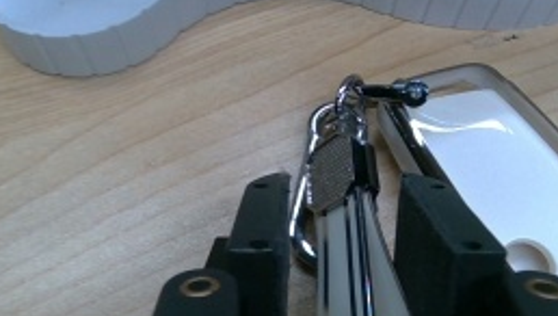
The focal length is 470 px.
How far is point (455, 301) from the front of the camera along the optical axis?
75 millimetres

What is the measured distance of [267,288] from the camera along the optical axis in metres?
0.079

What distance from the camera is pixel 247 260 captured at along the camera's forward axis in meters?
0.079

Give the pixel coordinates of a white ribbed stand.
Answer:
(195, 1)

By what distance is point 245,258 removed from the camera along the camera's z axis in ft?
0.258

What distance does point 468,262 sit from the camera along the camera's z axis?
0.073m
